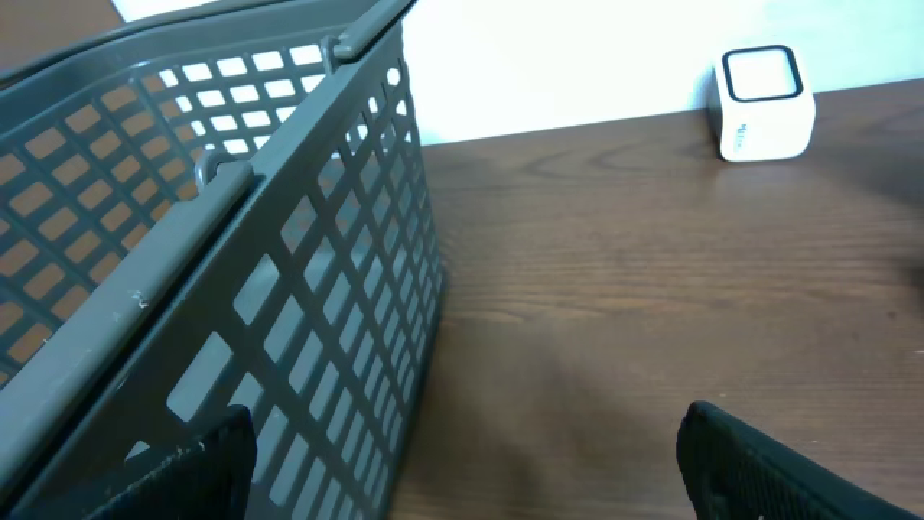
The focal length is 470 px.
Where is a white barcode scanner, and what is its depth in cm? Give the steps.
Pixel: (761, 100)
Opposite edges: (754, 48), (767, 159)
Apparent span = √((767 − 754)² + (159 − 48)²) = 112 px
True span ≈ 12.9 cm
Depth = focal length × true span / apparent span = 470 × 12.9 / 112 = 54.1 cm
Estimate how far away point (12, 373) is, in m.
0.301
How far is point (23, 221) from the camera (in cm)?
31.8
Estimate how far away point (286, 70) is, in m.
0.378
